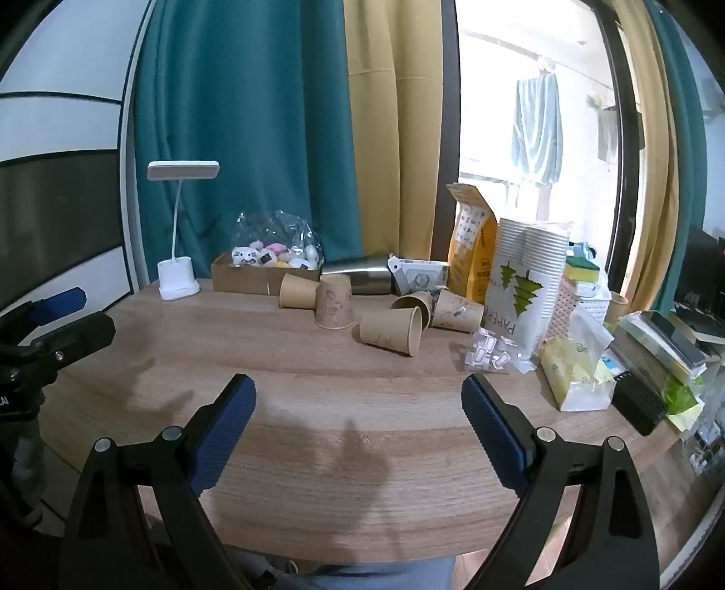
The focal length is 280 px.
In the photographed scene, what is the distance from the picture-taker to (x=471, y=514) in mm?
180

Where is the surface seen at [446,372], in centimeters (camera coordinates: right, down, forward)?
(12.3, 11.3, 38.6)

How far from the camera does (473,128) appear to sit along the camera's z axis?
1.407m

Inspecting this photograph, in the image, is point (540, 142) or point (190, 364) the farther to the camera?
point (540, 142)

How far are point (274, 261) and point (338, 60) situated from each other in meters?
0.462

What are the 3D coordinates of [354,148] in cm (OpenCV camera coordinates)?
(-1.6, -30.4, 52.6)

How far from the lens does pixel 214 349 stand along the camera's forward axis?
0.398 m

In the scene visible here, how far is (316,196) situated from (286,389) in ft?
1.489

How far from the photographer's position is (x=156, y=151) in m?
0.478

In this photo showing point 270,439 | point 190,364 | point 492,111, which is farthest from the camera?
point 492,111

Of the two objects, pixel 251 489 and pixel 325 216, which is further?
pixel 325 216

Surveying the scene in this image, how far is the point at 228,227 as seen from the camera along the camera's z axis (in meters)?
0.653

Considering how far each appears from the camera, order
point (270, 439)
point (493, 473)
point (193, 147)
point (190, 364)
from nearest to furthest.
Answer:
point (493, 473) → point (270, 439) → point (190, 364) → point (193, 147)

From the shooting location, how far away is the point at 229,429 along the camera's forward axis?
3.04 inches

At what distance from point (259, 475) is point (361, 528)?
0.109 metres

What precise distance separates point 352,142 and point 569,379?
1.854 feet

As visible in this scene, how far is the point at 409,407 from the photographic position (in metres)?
0.322

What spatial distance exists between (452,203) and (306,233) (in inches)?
15.77

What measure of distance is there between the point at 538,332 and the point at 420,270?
1.060 feet

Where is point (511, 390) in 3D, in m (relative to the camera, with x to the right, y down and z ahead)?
(0.211, 0.134, 0.339)

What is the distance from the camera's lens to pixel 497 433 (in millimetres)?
75

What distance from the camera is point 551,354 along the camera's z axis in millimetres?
348

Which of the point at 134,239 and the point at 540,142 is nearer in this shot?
the point at 134,239
